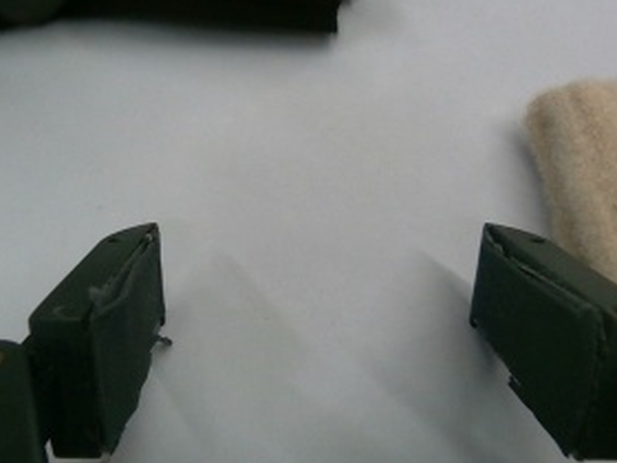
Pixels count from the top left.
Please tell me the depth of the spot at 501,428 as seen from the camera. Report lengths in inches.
4.0 in or so.
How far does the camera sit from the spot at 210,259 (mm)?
115 mm from the camera.
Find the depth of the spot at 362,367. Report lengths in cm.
Depth: 10.6 cm.
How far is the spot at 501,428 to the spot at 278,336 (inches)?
Close to 2.0 in.
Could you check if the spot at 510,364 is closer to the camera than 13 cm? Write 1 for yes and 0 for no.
1
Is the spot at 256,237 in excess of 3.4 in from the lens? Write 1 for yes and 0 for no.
1
